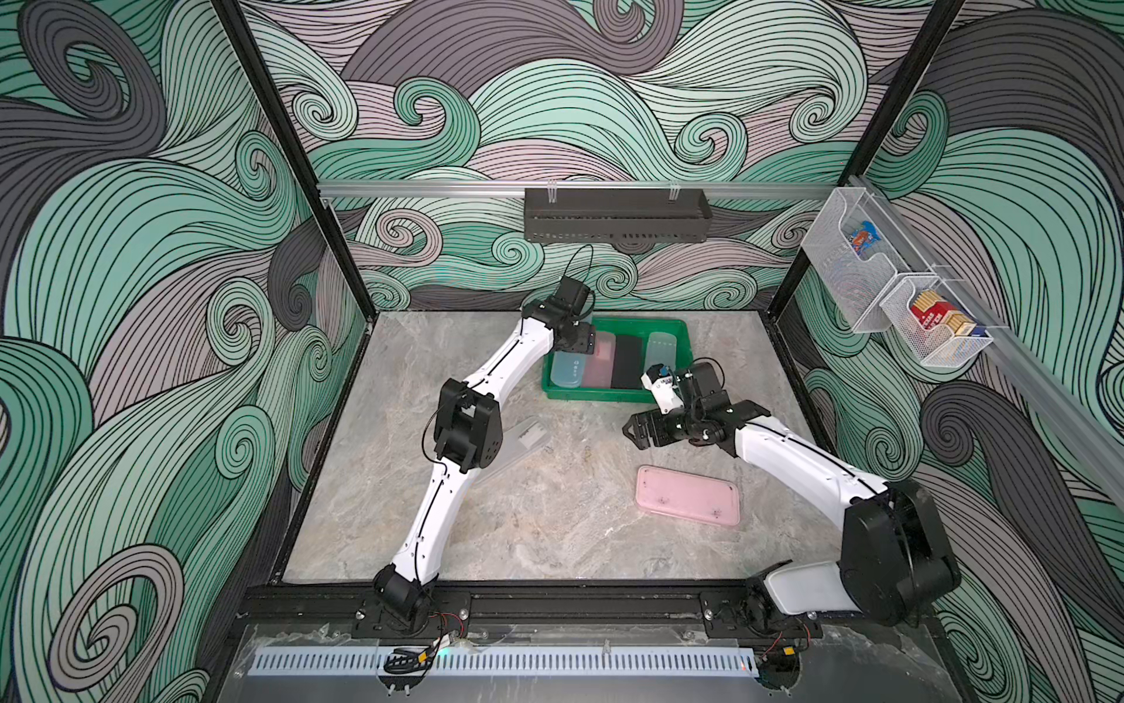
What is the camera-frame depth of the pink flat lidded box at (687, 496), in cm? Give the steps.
Edge pixels: (633, 485), (741, 506)
Actual size ≈ 21.4 cm
Size in pixels = √((741 - 633)² + (506 - 485)²) = 110 px
Focal length ≈ 430 px
Distance = focal length × actual size / size in pixels = 430 × 21.4 / 110 = 83.7 cm
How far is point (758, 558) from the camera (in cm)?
81.2
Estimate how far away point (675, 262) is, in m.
1.16
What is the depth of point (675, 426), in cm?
75.5
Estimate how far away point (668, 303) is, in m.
1.26
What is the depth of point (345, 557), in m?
0.81
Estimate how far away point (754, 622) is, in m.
0.68
